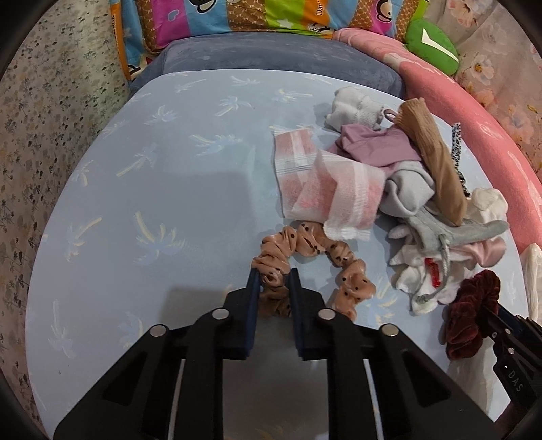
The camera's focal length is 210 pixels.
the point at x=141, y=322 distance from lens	10.1 centimetres
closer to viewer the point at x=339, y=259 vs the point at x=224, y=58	the point at x=339, y=259
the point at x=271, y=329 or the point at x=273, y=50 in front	the point at x=271, y=329
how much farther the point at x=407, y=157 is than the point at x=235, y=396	4.3 centimetres
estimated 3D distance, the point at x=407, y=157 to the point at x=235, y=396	19.8 centimetres
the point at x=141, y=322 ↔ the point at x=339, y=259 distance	13.4 centimetres
